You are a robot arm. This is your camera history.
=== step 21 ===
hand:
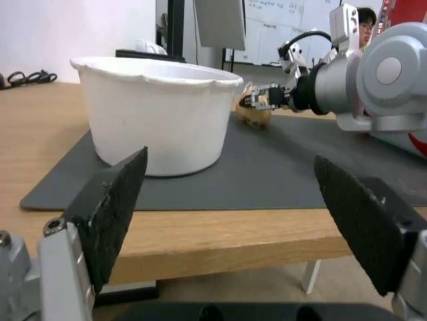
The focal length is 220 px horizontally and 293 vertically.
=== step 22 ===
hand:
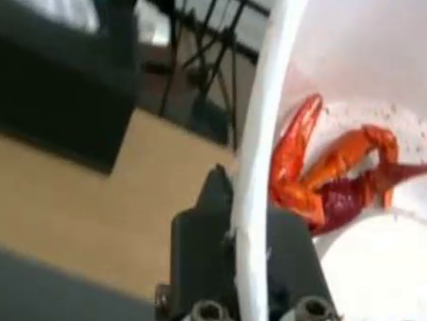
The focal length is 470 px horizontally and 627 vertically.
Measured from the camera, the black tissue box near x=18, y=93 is 430 mm away.
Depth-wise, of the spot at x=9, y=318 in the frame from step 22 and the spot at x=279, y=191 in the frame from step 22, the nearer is the spot at x=279, y=191 in the frame from step 22.
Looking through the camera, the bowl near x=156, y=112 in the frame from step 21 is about 240 mm away.
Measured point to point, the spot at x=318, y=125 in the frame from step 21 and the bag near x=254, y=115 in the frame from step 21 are 215 mm apart.
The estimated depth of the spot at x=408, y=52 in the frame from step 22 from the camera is 208 mm.
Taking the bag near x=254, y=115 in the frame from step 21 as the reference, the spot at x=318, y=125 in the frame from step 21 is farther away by 95 mm.
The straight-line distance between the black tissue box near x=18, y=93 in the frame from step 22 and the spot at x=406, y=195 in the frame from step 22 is 352 mm.
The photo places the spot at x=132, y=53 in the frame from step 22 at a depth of 497 mm.
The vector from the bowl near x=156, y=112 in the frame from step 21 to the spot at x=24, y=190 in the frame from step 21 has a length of 163 mm.
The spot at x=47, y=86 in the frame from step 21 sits 636 mm from the camera.
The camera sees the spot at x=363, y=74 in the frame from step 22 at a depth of 208 mm.
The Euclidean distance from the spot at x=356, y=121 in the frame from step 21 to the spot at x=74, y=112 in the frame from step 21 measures 548 mm.
